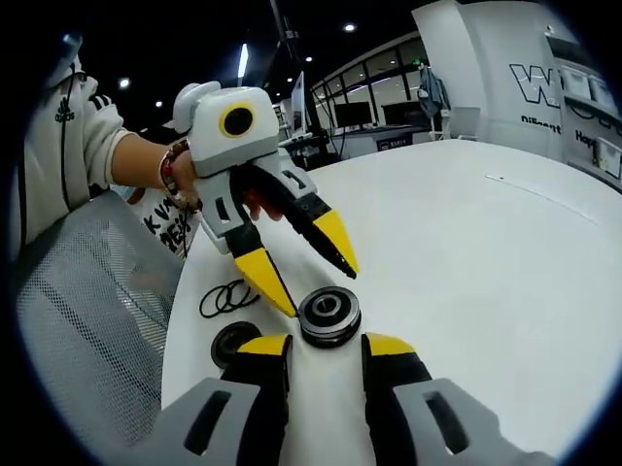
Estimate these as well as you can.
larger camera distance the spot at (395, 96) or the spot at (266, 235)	the spot at (395, 96)
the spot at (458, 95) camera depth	140.3 cm
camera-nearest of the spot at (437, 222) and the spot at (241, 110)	the spot at (241, 110)
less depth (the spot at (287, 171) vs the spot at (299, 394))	the spot at (299, 394)
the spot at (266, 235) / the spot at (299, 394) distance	23.2 cm
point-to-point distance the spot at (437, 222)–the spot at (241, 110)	23.1 cm
